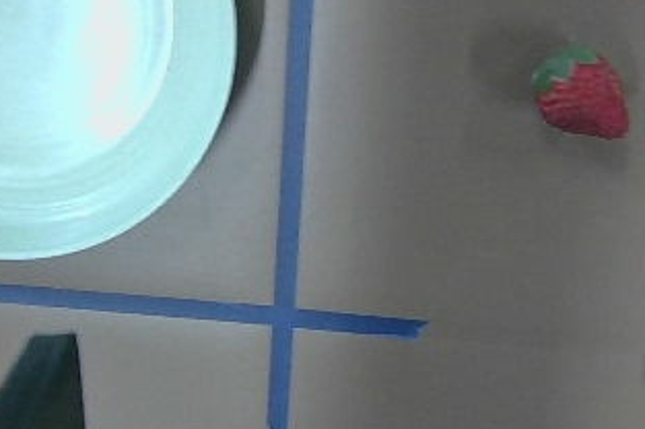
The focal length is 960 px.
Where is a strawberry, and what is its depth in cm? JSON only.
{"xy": [578, 83], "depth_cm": 35.3}
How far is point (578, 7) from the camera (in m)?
0.371
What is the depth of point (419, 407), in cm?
43.7
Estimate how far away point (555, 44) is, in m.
0.377
